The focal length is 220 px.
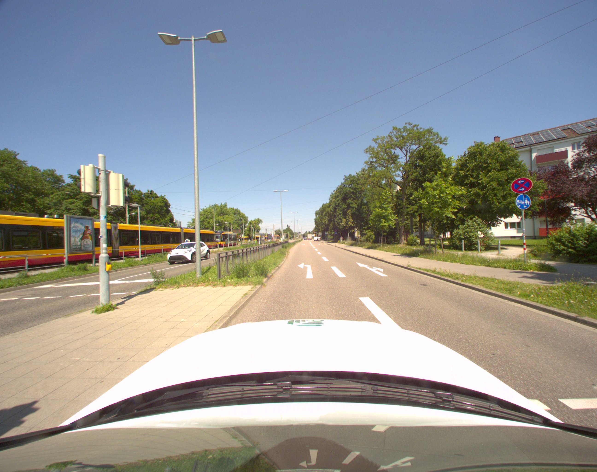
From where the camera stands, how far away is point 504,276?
738cm

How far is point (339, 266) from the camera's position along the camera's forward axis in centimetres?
1161

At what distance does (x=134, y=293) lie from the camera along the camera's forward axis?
6.70 m

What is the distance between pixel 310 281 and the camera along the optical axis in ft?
25.9

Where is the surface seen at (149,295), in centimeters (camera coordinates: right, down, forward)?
(-425, 165, 618)

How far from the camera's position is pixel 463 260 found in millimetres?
10966

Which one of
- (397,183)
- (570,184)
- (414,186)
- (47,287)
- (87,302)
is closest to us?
(87,302)

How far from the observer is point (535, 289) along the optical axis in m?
5.26

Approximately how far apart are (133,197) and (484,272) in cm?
6592

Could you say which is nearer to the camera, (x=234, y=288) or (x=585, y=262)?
(x=234, y=288)

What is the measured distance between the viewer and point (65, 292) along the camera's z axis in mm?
7618

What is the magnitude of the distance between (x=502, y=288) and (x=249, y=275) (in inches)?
298

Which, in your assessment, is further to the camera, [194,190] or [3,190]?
[3,190]

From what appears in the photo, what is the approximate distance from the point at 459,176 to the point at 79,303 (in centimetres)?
2878

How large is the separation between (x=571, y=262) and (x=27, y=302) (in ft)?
65.1

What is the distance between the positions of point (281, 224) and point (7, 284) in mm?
27071

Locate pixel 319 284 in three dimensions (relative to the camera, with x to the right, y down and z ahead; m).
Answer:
(0.55, 1.59, 7.25)

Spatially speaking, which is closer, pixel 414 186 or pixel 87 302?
pixel 87 302

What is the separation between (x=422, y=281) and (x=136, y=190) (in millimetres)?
67051

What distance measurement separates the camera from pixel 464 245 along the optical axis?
56.5ft

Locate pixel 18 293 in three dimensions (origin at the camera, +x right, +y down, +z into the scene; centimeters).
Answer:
(-1007, 205, 791)

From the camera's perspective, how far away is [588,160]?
777 inches

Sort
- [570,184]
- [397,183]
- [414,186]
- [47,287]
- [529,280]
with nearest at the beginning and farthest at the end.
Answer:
[529,280]
[47,287]
[570,184]
[397,183]
[414,186]
